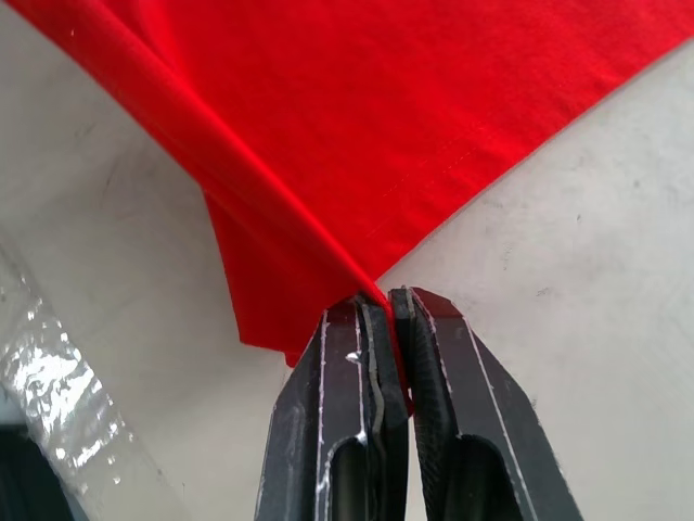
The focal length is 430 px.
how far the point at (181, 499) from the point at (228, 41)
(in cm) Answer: approx 12.9 centimetres
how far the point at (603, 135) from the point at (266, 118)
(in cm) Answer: approx 11.4 centimetres
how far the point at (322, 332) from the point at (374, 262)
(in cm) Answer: approx 4.4 centimetres
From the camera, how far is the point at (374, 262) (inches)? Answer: About 4.6 inches.
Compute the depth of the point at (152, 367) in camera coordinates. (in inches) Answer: Roughly 4.7 inches.
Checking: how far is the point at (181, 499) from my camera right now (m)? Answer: It's about 0.117 metres away.
